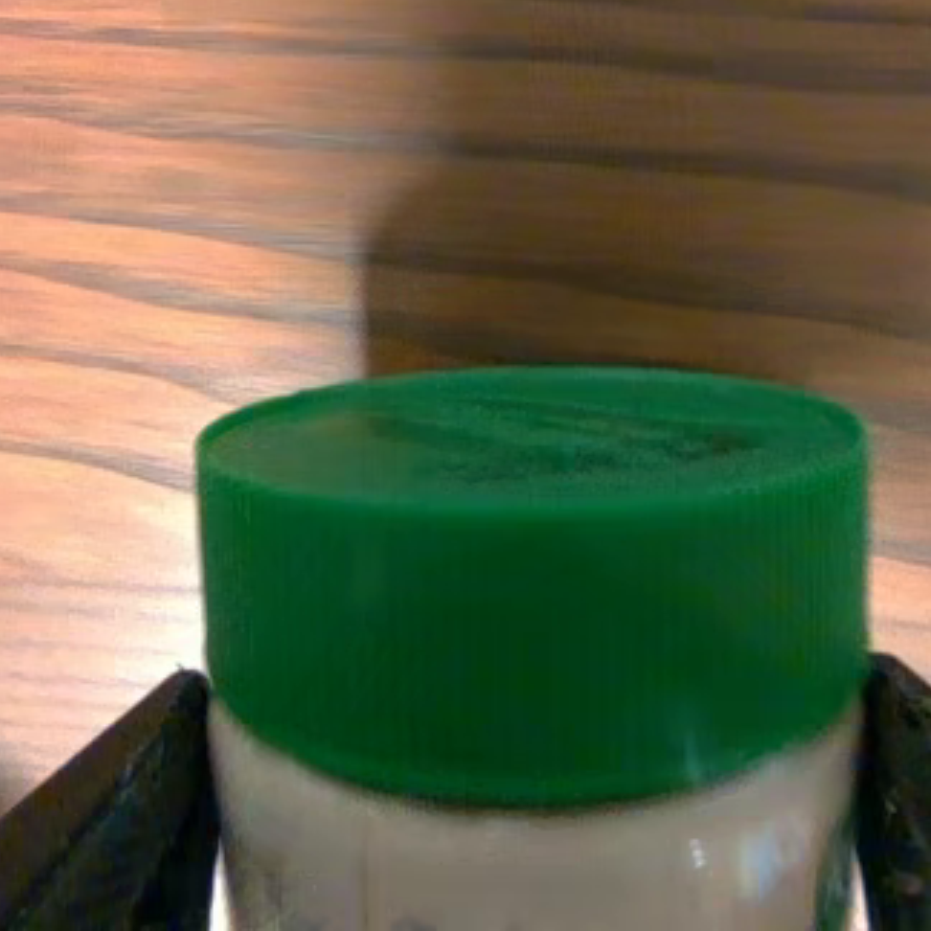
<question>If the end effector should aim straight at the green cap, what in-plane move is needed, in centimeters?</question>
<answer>right by 0.2; up by 3.6</answer>
